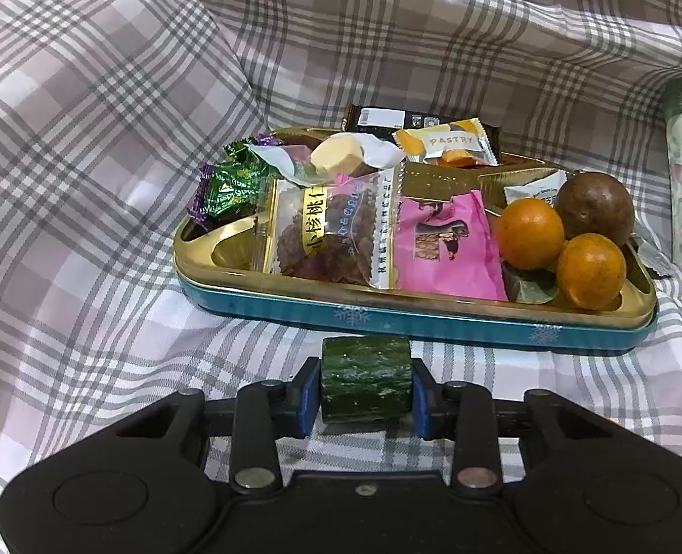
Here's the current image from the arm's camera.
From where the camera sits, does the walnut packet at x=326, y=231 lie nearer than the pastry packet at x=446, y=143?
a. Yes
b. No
a.
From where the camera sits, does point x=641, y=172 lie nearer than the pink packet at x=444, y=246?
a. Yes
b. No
b.
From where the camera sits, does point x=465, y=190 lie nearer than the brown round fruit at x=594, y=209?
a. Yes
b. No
b.
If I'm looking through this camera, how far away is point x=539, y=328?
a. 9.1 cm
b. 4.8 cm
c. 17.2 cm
c.
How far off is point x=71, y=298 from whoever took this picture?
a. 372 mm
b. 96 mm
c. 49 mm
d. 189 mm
d.
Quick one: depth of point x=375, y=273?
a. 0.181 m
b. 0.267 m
a.
